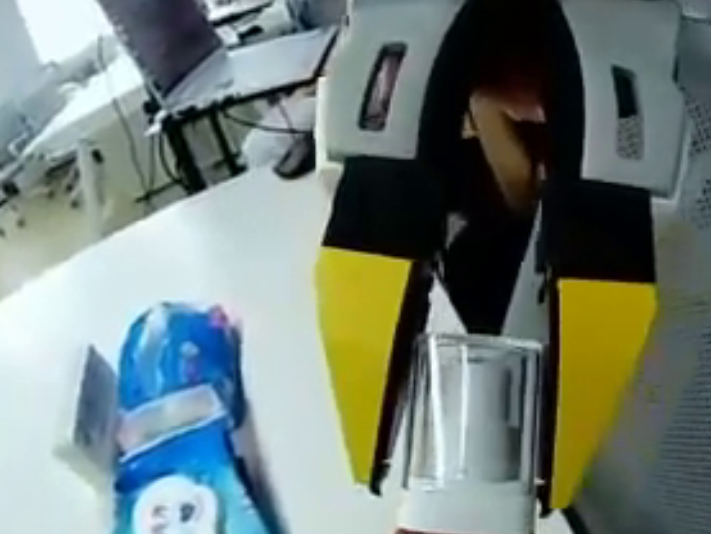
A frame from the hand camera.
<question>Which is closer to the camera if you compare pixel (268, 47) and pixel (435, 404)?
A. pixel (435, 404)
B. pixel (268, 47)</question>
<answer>A</answer>
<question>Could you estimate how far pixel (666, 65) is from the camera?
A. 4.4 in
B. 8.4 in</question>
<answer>A</answer>
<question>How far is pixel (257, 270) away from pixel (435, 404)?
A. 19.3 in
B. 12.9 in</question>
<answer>A</answer>
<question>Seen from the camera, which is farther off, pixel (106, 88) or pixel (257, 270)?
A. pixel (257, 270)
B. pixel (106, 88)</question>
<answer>B</answer>
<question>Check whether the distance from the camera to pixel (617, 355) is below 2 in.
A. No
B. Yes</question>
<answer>A</answer>
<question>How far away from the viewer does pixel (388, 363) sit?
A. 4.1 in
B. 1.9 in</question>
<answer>A</answer>
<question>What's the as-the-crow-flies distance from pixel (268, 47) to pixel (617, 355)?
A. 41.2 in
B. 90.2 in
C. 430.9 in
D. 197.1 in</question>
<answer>A</answer>
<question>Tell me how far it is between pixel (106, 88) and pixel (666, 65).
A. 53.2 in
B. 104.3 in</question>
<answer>B</answer>
